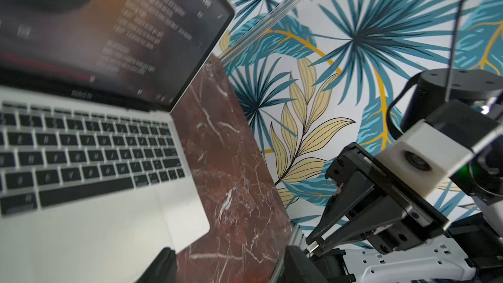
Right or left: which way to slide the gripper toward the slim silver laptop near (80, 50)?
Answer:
Left for the slim silver laptop near (80, 50).
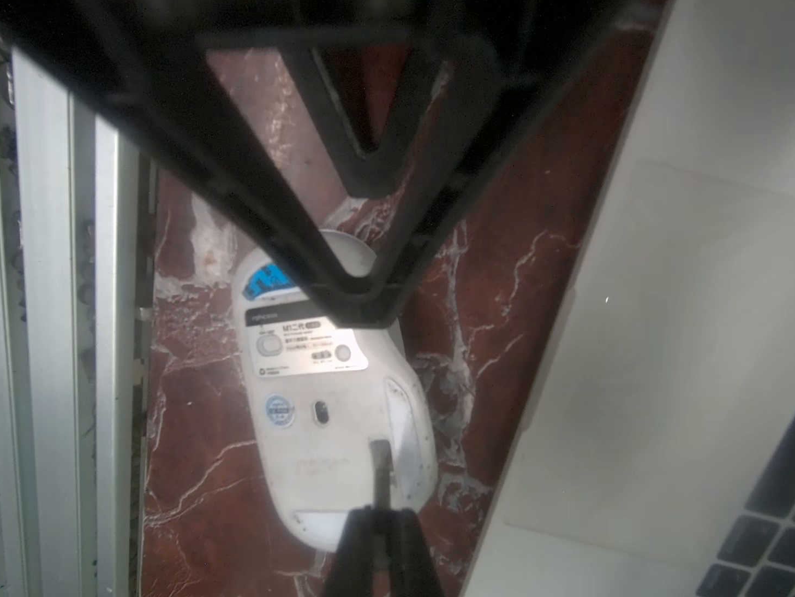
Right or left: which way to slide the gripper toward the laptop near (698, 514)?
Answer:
Right for the laptop near (698, 514).
